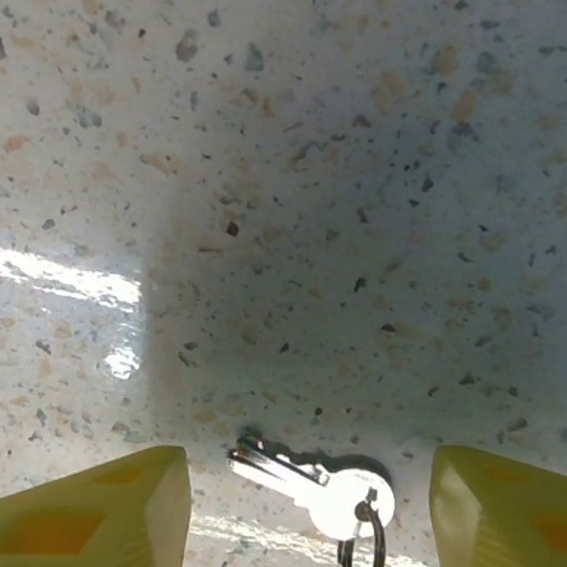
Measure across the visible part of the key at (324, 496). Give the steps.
Real size ≈ 3.1 cm
Edges: (233, 470), (392, 516)
Size in the image = √((392 - 233)² + (516 - 470)²) = 166 px
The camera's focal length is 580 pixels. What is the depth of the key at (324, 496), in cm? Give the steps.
Depth = focal length × real size / size in the image = 580 × 3.1 / 166 = 10.8 cm
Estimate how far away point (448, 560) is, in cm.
8.4
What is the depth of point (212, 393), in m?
0.101
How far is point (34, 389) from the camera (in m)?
0.103
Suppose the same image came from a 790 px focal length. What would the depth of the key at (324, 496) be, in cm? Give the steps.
Depth = focal length × real size / size in the image = 790 × 3.1 / 166 = 14.8 cm
